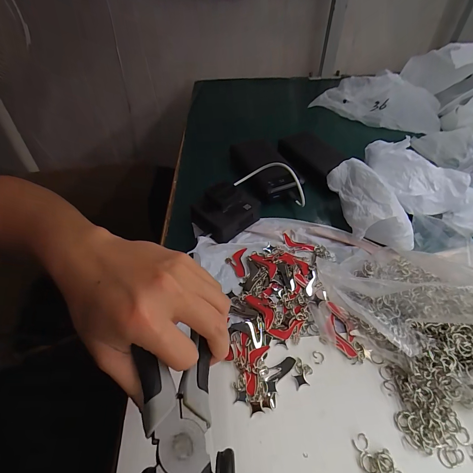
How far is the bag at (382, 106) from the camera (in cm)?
61.5
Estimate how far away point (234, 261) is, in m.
0.361
